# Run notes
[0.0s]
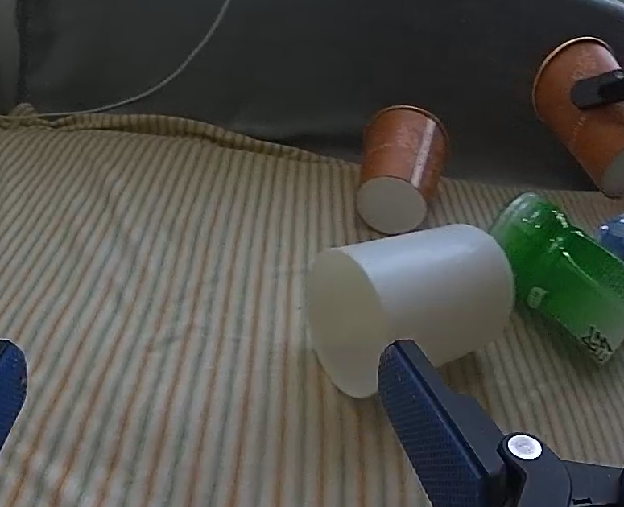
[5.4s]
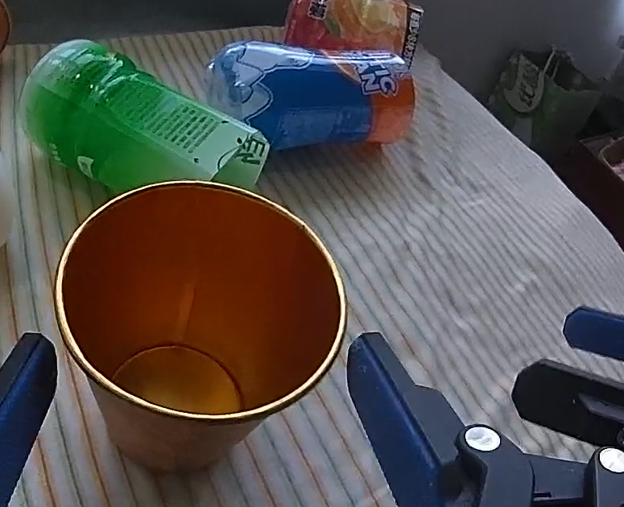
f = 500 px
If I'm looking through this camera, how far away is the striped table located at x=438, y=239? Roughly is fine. 290 mm
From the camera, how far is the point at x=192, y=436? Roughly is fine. 105 mm
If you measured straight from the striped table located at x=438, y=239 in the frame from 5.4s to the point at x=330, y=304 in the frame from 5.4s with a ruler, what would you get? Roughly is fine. 178 mm
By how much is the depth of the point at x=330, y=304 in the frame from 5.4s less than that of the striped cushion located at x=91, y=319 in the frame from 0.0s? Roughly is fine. 121 mm
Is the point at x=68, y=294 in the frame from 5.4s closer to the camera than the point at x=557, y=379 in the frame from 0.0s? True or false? True
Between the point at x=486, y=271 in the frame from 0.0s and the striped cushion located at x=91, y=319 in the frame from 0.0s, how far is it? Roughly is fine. 209 mm
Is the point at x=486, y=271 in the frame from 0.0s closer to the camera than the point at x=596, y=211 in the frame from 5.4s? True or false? True
